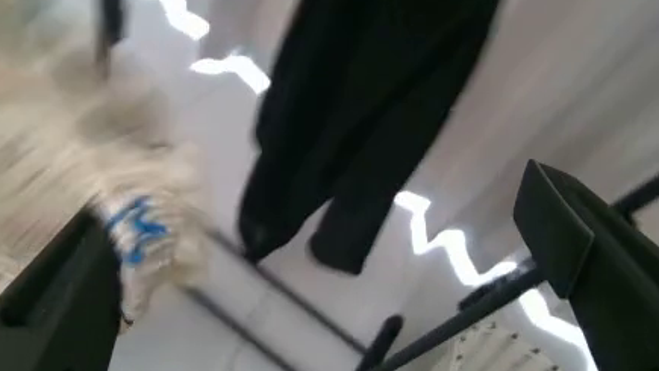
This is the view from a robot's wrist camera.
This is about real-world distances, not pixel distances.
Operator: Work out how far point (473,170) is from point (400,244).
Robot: approx. 0.28 meters
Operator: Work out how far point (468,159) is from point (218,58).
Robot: approx. 0.79 meters
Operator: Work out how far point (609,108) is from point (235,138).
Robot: approx. 0.89 meters
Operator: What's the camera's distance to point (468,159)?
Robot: approx. 1.32 meters
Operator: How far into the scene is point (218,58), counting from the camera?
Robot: approx. 1.47 meters
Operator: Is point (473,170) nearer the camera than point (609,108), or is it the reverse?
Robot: point (609,108)
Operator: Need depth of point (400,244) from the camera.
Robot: approx. 1.34 meters
